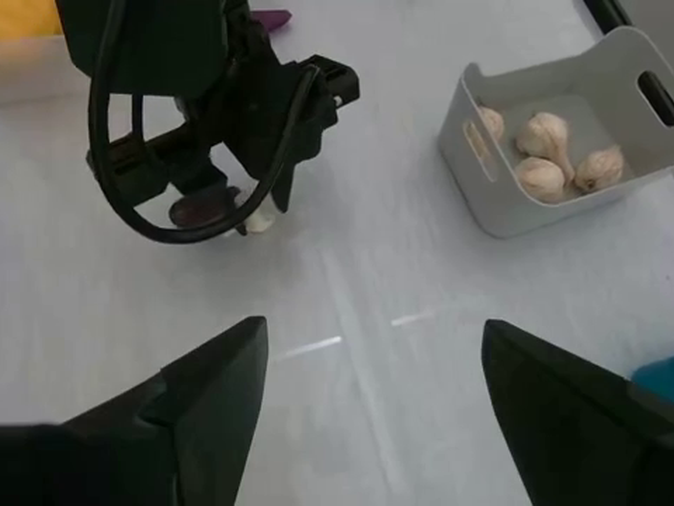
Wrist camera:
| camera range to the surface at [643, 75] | 41.5 centimetres. |
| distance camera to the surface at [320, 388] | 33.9 centimetres. |
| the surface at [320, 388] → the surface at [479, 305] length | 14.9 centimetres. |
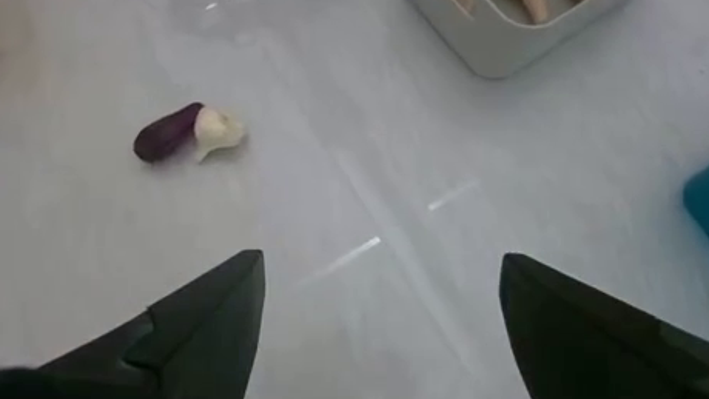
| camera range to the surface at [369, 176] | 36.7 centimetres. |
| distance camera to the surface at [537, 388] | 9.3 centimetres. |
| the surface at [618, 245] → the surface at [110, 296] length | 35.5 centimetres. |
